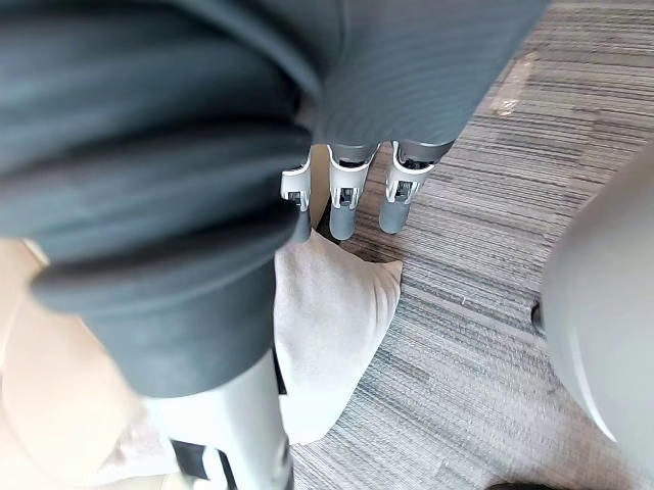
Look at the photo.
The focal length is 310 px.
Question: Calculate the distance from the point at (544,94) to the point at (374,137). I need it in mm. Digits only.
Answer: 658

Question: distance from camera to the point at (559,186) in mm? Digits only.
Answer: 518

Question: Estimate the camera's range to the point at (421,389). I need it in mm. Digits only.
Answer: 589

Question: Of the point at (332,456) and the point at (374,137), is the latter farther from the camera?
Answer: Nope.

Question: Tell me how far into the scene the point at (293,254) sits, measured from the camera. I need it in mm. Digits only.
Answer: 394

